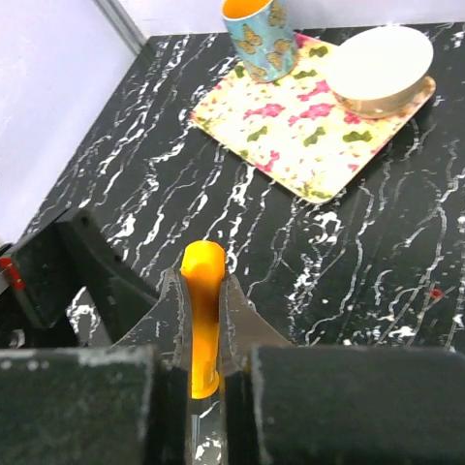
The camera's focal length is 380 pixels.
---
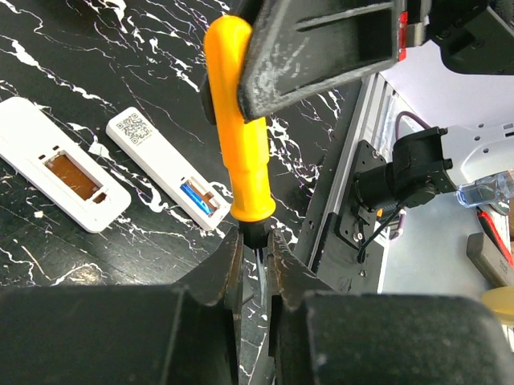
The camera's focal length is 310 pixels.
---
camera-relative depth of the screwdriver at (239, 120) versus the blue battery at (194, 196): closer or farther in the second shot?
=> closer
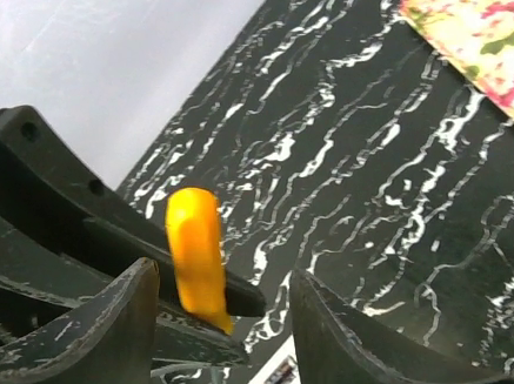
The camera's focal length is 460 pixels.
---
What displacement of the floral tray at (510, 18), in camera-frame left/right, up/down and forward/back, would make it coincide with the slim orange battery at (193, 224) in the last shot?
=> left: 11.1 inches, down: 7.8 inches, back: 11.8 inches
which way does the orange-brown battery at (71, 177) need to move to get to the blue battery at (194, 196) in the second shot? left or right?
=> right
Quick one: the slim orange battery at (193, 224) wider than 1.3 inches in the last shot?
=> no
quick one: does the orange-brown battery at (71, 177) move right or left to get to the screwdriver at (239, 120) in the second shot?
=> right
